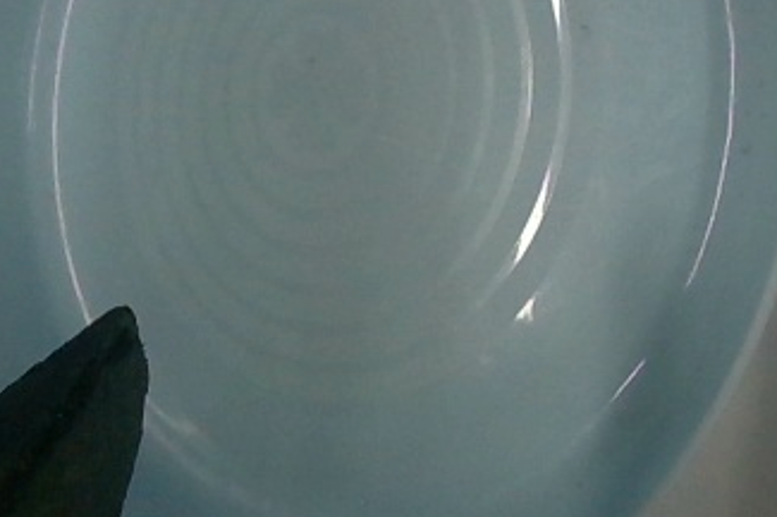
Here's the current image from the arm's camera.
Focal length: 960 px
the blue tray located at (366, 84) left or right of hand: left
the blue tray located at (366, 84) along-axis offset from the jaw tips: 7.5 centimeters
